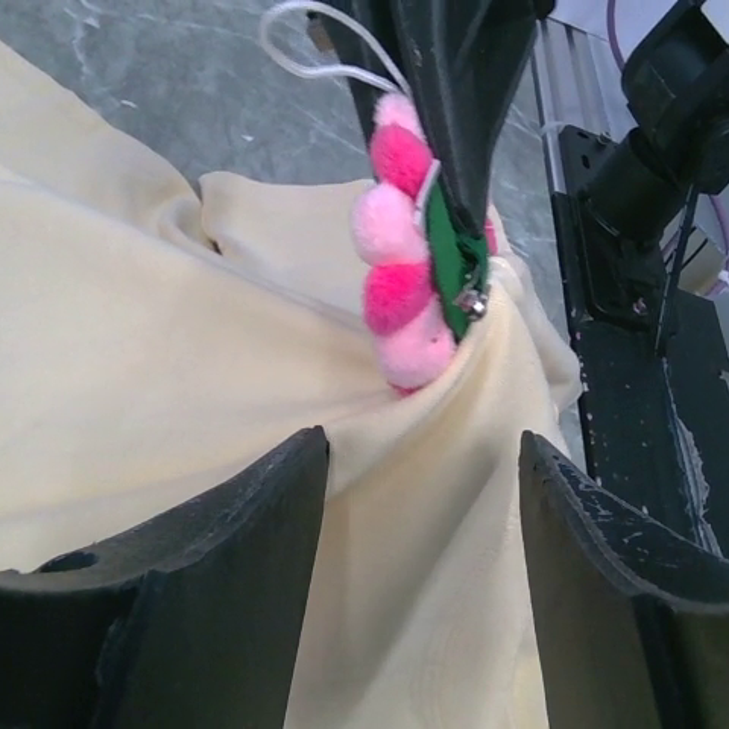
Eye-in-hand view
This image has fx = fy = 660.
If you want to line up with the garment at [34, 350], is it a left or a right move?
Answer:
Left.
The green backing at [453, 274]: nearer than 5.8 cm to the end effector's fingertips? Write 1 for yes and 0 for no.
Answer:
1
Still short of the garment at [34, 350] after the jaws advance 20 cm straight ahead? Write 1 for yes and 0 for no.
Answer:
0
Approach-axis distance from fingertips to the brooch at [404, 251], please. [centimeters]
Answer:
1.8 cm.
